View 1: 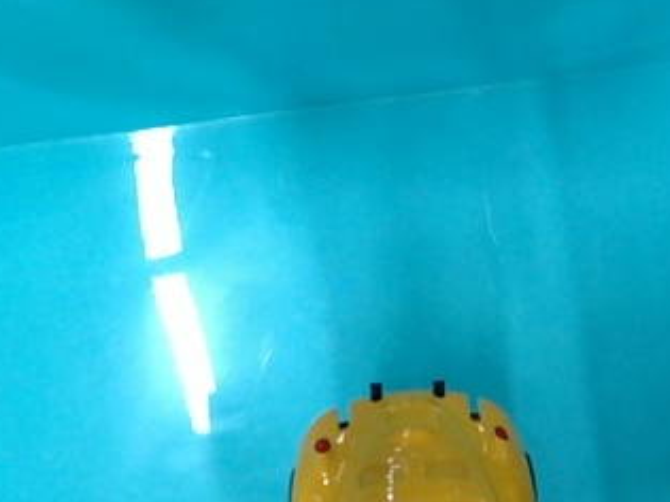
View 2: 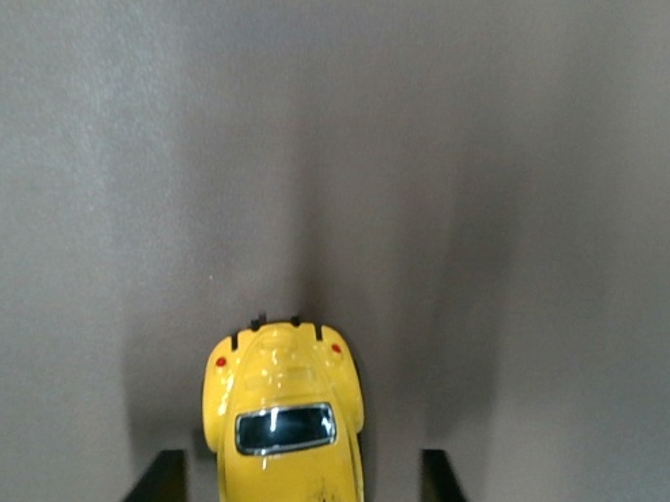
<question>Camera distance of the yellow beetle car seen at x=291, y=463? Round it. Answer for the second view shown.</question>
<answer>0.13 metres</answer>
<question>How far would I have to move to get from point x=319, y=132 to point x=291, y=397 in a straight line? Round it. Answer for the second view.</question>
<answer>0.07 metres</answer>
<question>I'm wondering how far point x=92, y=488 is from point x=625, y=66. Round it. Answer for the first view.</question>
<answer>0.18 metres</answer>
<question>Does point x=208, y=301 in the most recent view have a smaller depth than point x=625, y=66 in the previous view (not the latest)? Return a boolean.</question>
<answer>True</answer>
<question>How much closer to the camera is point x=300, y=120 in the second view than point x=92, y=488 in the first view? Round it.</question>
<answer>0.08 metres</answer>
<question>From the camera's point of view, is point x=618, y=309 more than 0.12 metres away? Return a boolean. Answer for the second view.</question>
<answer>True</answer>
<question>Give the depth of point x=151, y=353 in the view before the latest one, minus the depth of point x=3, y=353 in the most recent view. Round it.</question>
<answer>0.07 metres</answer>
